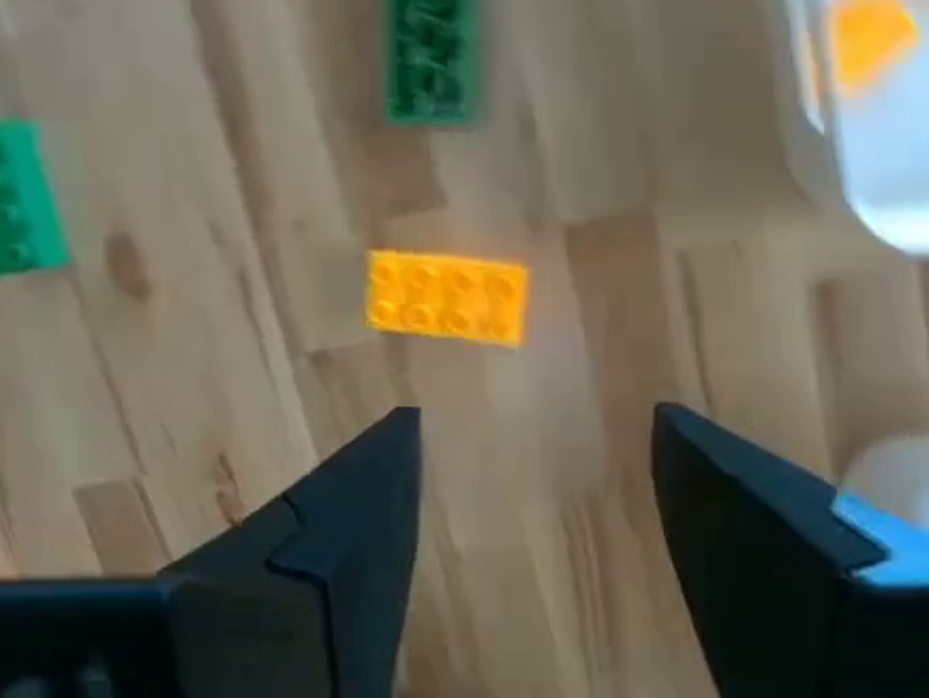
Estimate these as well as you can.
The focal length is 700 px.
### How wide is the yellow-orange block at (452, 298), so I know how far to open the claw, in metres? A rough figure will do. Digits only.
0.03

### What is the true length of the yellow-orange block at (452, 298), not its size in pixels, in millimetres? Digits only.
64

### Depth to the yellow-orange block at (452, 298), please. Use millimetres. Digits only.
281

